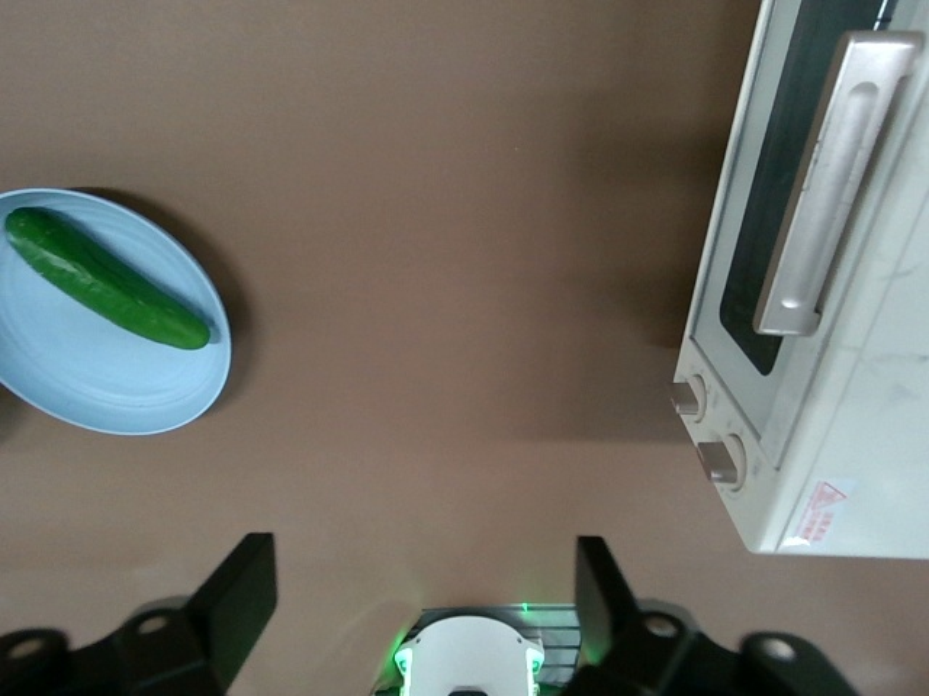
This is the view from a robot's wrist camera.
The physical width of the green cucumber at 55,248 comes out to 44 mm.
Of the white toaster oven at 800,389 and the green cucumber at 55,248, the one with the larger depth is the green cucumber.
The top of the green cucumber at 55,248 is 42 mm above the work surface.
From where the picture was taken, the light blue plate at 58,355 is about 495 mm away.
